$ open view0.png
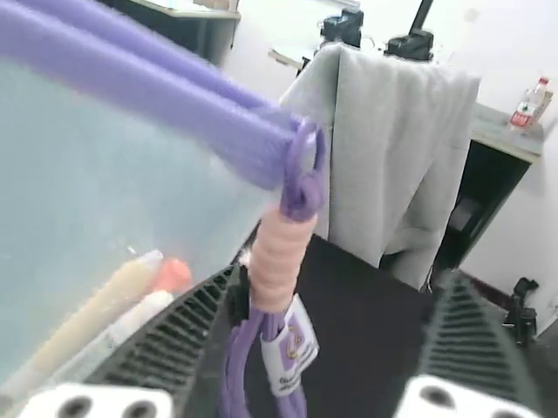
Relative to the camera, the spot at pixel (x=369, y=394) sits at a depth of 0.36 m.
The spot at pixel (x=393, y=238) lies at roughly 0.81 m from the camera.
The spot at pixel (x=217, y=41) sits 2.58 m from the camera.
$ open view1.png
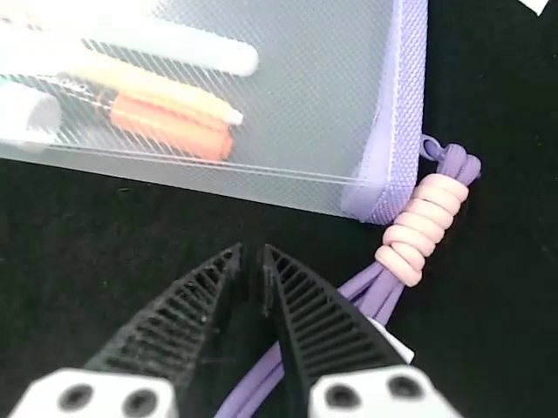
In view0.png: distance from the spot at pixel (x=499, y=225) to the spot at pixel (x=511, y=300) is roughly 0.34 m
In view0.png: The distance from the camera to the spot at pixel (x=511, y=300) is 1.75 m.
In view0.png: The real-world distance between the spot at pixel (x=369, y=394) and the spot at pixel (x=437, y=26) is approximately 1.91 m.
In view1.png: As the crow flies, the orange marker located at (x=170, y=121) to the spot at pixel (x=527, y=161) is 0.15 m.
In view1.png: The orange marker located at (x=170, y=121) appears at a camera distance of 0.16 m.
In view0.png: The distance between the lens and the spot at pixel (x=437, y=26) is 1.84 m.
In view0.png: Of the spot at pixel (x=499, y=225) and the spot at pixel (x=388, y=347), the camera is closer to the spot at pixel (x=388, y=347).
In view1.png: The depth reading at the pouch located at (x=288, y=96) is 0.16 m.
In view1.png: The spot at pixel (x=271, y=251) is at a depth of 0.13 m.
